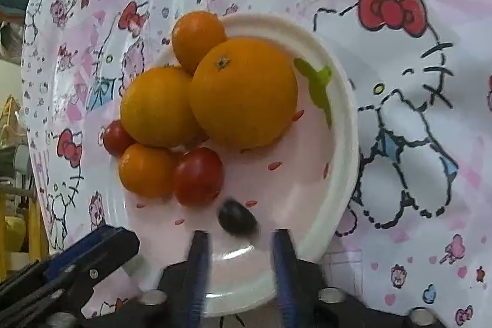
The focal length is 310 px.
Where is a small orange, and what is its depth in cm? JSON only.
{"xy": [145, 167], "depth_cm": 19.7}
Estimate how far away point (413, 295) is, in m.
0.111
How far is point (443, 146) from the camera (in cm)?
11.6
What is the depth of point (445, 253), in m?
0.106
